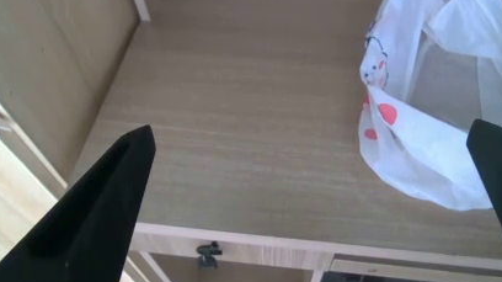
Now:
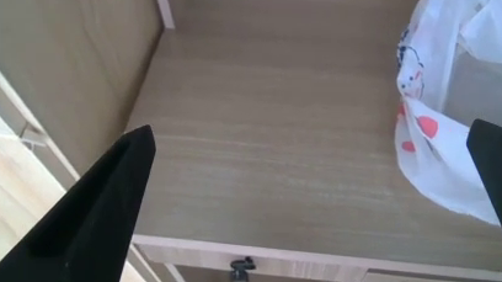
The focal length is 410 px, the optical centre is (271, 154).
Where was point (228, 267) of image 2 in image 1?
[196, 253]
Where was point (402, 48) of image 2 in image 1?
[368, 39]
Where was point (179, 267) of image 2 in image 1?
[154, 256]
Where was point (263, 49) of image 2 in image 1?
[236, 41]
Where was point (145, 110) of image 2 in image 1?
[118, 99]
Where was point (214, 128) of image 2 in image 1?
[184, 117]
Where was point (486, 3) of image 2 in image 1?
out of view
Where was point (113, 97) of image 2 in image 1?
[85, 87]
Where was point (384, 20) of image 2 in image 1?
[357, 13]
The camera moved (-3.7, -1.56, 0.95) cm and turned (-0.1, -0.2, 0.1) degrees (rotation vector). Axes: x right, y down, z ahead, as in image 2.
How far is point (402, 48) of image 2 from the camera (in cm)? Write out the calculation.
Same point in image 1: (368, 39)
Lens distortion: small
With the camera's turn undone = (368, 39) rotated by (0.1, 0.2, -0.1) degrees = (369, 38)
Parallax in x = 369 − 402 = -33 px
Pixels from centre = 369 − 271 = 98 px
Depth = (focal length × move right − pixels from centre × move ahead) ÷ parallax = (410 × (-3.7) − 98 × 0.95) ÷ (-33) = (-1517 − 93.1) ÷ (-33) = -1610.1 ÷ (-33) = 48.8 cm
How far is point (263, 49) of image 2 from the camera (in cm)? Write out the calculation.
Same point in image 1: (236, 41)
Lens distortion: small
With the camera's turn undone = (236, 41) rotated by (0.1, 0.2, -0.1) degrees = (237, 40)
Parallax in x = 237 − 263 = -26 px
Pixels from centre = 237 − 271 = -34 px
Depth = (focal length × move right − pixels from centre × move ahead) ÷ parallax = (410 × (-3.7) − (-34) × 0.95) ÷ (-26) = (-1517 − (-32.3)) ÷ (-26) = -1484.7 ÷ (-26) = 57.1 cm
